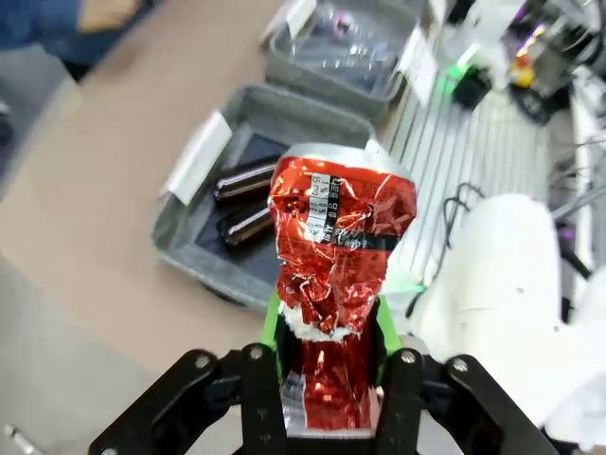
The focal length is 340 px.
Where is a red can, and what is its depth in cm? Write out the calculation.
Pixel: (333, 275)
Edges: (304, 377), (354, 148)
Apparent size = √((354 − 304)² + (377 − 148)²) = 234 px
Real size ≈ 8.7 cm
Depth = focal length × real size ÷ apparent size = 340 × 8.7 ÷ 234 = 12.6 cm
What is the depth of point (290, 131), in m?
0.535
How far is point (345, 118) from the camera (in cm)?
49.8
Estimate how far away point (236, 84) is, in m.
0.599
